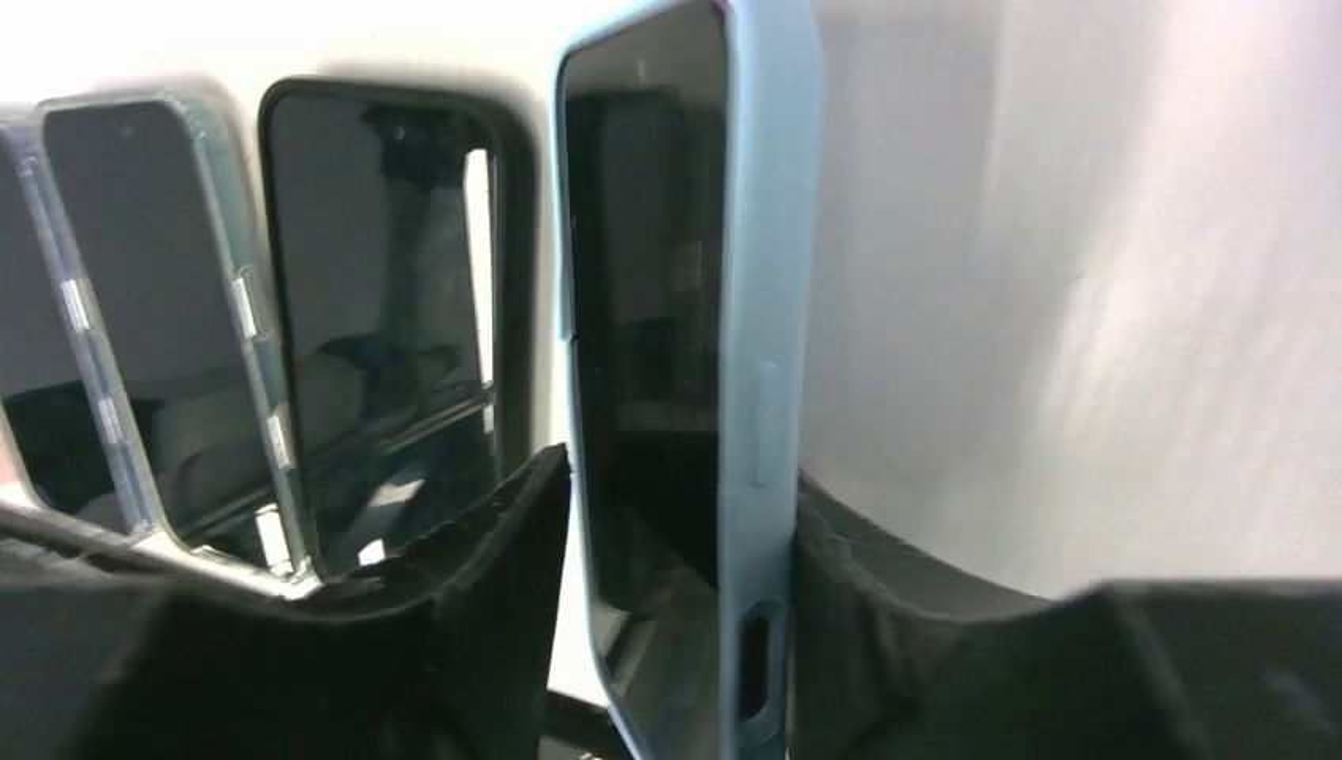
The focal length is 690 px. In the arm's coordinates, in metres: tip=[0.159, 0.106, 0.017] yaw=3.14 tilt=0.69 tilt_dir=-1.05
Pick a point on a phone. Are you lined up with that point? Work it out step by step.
Phone: at (393, 162)
Going straight down, the gripper lands at: (659, 459)
Gap right in the picture ≈ -0.065 m
Gap up in the picture ≈ 0.063 m
Picture right, in the arm's axes = (cos(yaw), sin(yaw)) = (cos(3.14), sin(3.14)) = (-1.000, 0.002)
Picture up, in the arm's axes = (-sin(yaw), cos(yaw)) = (-0.002, -1.000)
Move = gap right * picture right + gap up * picture up = -0.065 * (-1.000, 0.002) + 0.063 * (-0.002, -1.000) = (0.065, -0.063) m
Goal = tip + move = (0.159, 0.106) + (0.065, -0.063) = (0.224, 0.043) m
Length of the move = sqrt(0.065^2 + (-0.063)^2) = 0.091 m
Lined up (within 0.02 m)? 0.091 >= 0.02, so no
